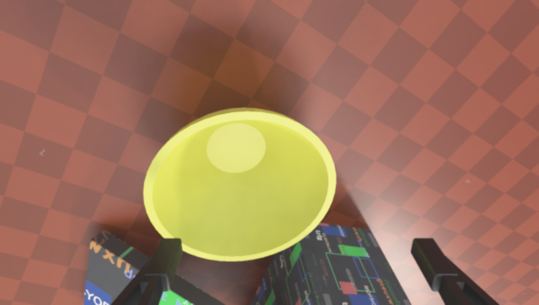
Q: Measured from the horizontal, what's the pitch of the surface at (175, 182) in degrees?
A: Approximately 59°.
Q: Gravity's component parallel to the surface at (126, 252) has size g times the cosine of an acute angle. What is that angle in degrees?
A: Approximately 0°.
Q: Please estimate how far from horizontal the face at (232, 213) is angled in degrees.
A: Approximately 58°.
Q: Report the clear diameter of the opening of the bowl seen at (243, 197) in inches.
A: Approximately 3.1 inches.
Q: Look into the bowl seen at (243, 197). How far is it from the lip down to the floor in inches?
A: Approximately 1.6 inches.
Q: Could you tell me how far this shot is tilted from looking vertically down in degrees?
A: Approximately 35°.
